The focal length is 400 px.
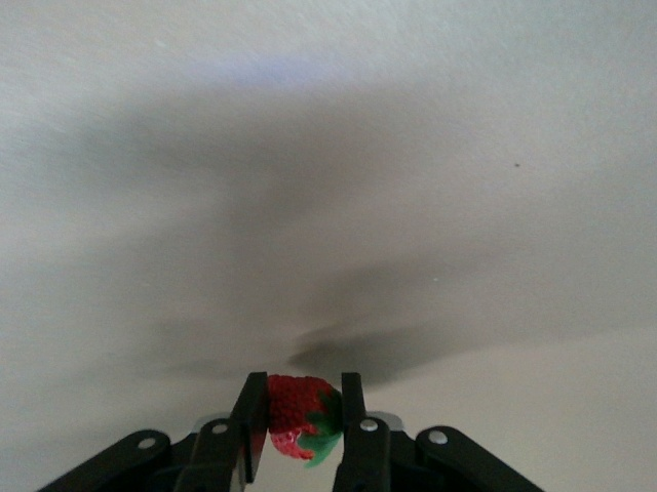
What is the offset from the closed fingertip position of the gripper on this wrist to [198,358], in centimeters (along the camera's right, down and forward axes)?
(-4.8, -1.0, 1.3)

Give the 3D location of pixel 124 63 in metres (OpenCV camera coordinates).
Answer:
(-0.064, -0.058, 0.123)

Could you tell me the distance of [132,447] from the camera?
106 mm

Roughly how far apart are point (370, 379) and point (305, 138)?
4.44 inches

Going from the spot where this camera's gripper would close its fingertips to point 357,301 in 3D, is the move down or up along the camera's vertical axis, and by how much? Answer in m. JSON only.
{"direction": "up", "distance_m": 0.037}

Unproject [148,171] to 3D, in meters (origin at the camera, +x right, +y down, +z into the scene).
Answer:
(-0.064, -0.027, 0.138)

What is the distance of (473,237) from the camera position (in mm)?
151

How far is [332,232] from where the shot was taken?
5.88 inches

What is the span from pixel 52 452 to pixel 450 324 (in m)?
0.211

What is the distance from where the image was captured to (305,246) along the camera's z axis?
15.2cm

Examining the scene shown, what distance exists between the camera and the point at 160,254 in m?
0.153

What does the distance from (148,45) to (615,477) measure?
0.302m

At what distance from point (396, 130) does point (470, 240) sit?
2.02 inches

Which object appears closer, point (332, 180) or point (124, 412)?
point (332, 180)

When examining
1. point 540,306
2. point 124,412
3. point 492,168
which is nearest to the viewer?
point 492,168

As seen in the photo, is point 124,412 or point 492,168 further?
point 124,412

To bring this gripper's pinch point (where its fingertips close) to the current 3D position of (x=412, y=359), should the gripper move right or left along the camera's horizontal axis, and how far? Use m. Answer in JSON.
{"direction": "right", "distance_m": 0.047}

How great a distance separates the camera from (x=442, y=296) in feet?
0.534

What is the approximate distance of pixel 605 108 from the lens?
13.0 centimetres

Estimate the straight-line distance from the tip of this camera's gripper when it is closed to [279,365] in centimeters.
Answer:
2.0

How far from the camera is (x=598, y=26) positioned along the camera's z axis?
0.391ft

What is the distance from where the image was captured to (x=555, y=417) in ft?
0.644

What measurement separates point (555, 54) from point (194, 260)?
0.143 m

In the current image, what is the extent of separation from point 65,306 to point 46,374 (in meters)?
0.042

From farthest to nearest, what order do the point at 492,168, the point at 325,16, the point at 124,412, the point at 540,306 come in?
1. the point at 124,412
2. the point at 540,306
3. the point at 492,168
4. the point at 325,16

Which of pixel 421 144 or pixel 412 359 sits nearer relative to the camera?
pixel 421 144

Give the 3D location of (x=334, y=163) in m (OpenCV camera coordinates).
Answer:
(0.001, -0.029, 0.138)
